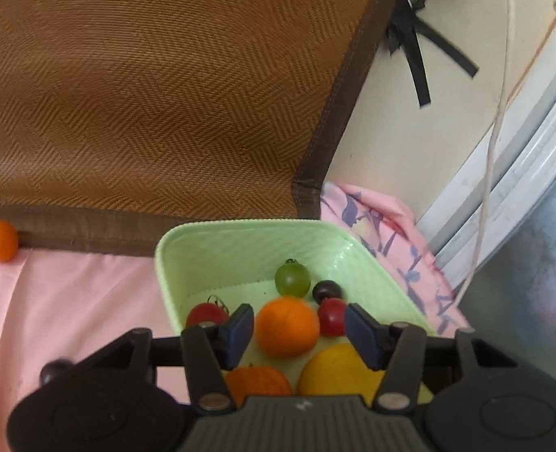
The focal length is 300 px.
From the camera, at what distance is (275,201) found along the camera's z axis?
1.012 ft

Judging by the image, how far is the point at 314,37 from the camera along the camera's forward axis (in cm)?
21.8

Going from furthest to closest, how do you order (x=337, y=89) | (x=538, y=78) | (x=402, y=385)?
(x=538, y=78) > (x=337, y=89) > (x=402, y=385)

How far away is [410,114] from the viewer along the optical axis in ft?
1.073

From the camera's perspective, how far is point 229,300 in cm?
21.8

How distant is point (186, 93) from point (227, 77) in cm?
3.6

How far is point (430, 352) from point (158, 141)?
25.0cm

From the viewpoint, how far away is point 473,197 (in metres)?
0.405

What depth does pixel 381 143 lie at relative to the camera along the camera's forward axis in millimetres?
349

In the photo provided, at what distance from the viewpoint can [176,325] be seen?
12.8cm

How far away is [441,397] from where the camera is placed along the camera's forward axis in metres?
0.053

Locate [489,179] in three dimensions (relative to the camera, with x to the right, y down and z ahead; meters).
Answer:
(0.199, -0.047, 0.234)

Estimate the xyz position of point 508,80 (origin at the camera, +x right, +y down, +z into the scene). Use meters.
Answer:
(0.183, -0.122, 0.172)

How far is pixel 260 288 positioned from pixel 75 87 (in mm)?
230

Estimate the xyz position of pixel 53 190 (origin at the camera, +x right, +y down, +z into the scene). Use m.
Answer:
(-0.197, -0.033, 0.210)

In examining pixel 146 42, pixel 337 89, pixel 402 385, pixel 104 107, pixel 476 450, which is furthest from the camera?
pixel 337 89

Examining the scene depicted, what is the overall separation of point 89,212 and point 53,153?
7.3 centimetres

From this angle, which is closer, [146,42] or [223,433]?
[223,433]

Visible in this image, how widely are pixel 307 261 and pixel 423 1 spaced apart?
28.7 centimetres

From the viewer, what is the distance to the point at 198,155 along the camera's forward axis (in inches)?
10.41

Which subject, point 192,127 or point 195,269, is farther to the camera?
point 192,127

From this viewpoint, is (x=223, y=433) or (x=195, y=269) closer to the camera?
(x=223, y=433)

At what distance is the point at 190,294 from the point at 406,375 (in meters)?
0.167
